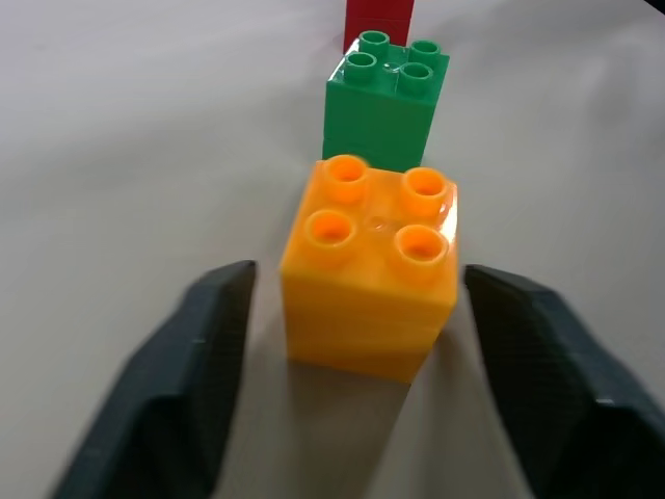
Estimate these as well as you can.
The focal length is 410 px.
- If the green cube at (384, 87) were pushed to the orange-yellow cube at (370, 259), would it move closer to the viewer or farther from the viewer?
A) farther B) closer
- B
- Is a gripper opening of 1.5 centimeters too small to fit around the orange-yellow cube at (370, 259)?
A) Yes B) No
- A
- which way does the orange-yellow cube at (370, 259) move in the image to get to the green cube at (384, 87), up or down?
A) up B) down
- A
